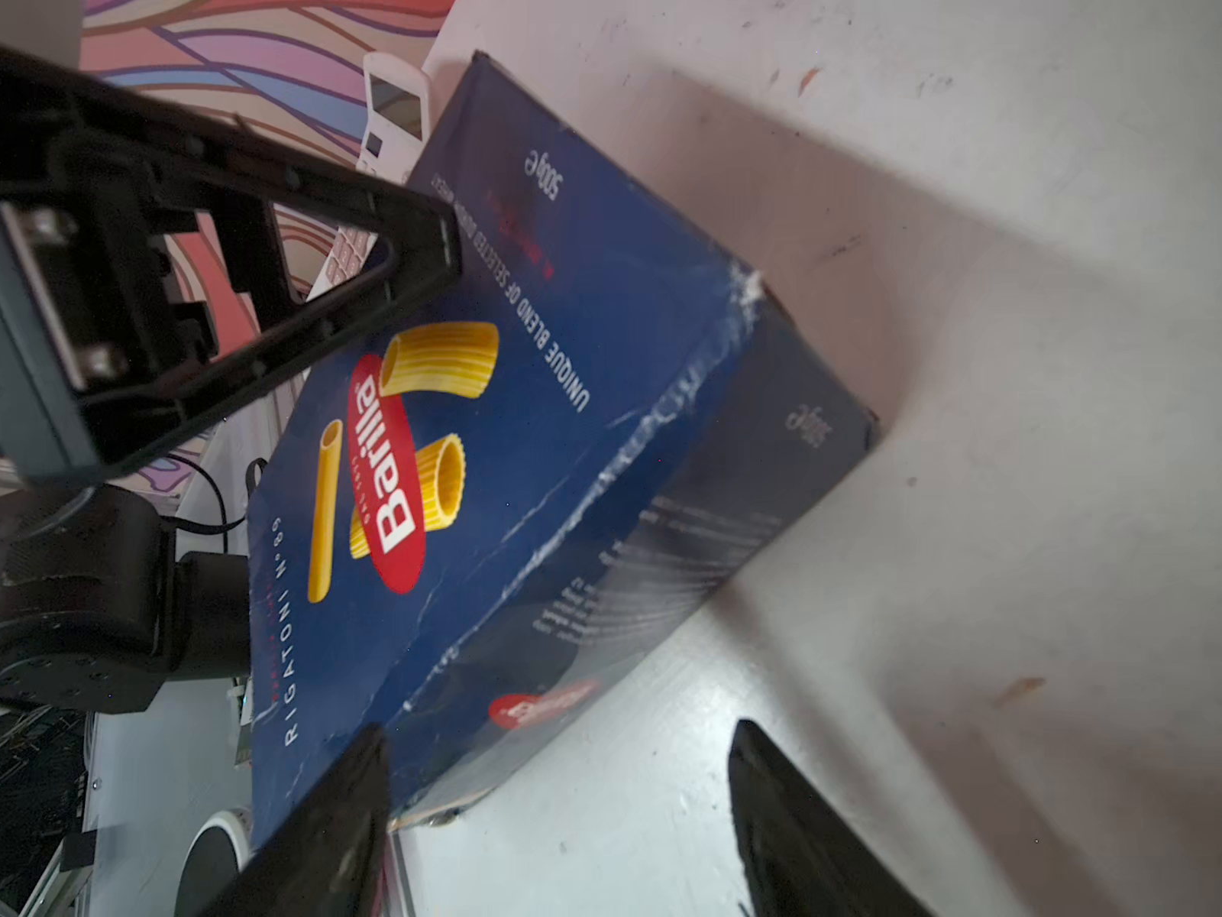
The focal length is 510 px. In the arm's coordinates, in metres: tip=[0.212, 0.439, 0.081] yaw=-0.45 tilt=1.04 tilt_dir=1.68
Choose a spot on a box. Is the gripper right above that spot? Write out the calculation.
Box: pixel (535, 466)
Going straight down, the gripper lands at: (708, 717)
Error right in the picture ≈ 0.006 m, ignoring height (the point only appears left of the landing spot because of the viewpoint)
Error up in the picture ≈ 0.048 m
Picture right, in the arm's axes = (cos(yaw), sin(yaw)) = (cos(-0.45), sin(-0.45)) = (0.900, -0.435)
Picture up, in the arm's axes = (-sin(yaw), cos(yaw)) = (0.435, 0.900)
Move = error right · picture right + error up · picture up = 0.006 · (0.900, -0.435) + 0.048 · (0.435, 0.900) = (0.026, 0.041) m
New position = tip + move = (0.212, 0.439) + (0.026, 0.041) = (0.238, 0.480) m
Distance to move = √(0.026² + 0.041²) = 0.049 m
Lined up (within 0.02 m)? 0.049 ≥ 0.02, so no
